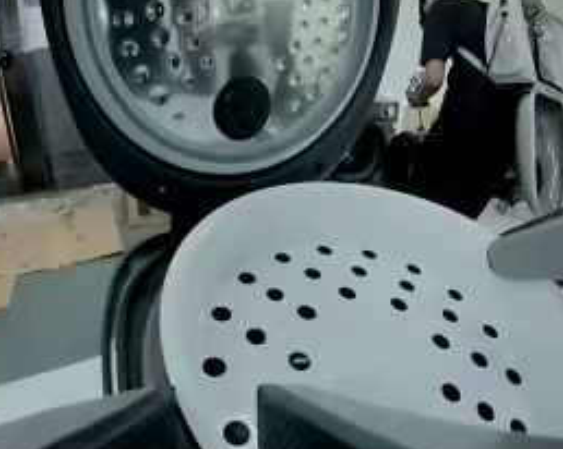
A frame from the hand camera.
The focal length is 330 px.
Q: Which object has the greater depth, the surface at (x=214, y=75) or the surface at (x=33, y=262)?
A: the surface at (x=33, y=262)
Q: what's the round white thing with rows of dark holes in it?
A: a steamer basket
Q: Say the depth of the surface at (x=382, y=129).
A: 6.8 feet
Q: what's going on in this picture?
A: a gripper is close to a white steamer tray full of holes, sitting at an open cooker with its lid up, while someone in dark clothes stands in the background.
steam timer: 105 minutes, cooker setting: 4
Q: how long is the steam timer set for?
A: the steam timer is set for 105 minutes.
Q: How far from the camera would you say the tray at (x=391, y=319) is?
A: 0.5 feet
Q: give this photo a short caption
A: a white perforated steamer basket at an open rice cooker.
